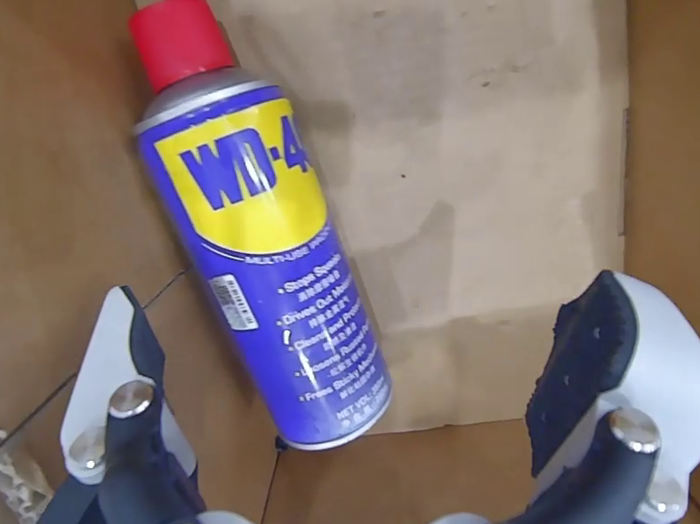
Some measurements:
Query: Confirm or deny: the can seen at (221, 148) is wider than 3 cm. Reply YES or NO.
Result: YES
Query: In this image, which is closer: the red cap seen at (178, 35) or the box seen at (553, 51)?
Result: the red cap
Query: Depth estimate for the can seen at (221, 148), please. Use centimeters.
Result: 14.9 cm
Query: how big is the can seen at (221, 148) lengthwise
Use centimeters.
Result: 19.4 cm
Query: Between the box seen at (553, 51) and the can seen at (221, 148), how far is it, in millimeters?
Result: 156 mm
